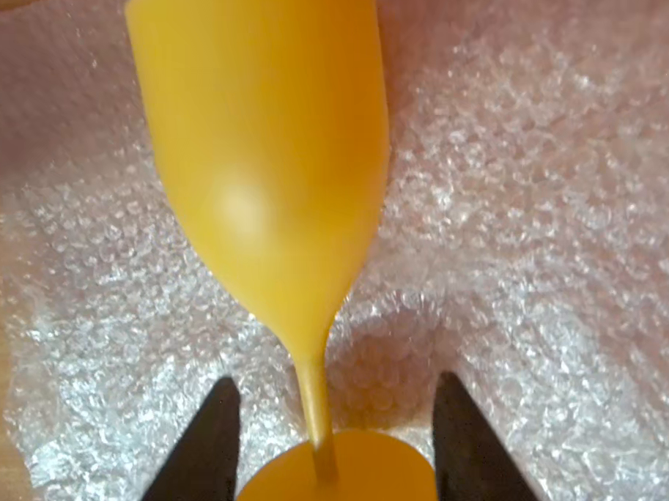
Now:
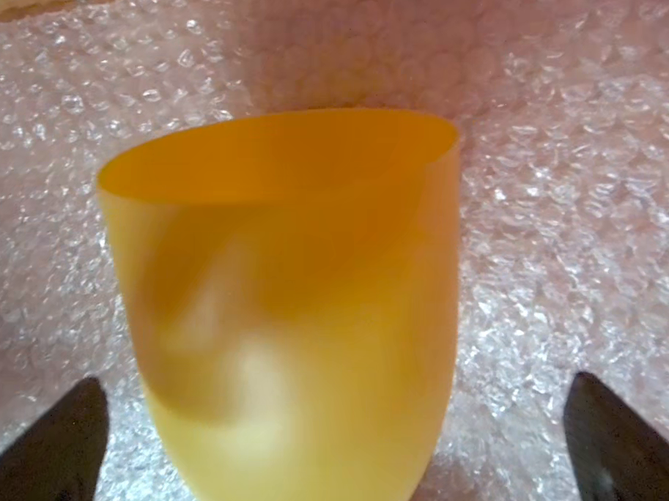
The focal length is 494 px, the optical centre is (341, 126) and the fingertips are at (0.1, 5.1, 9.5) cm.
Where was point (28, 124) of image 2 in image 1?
[86, 62]
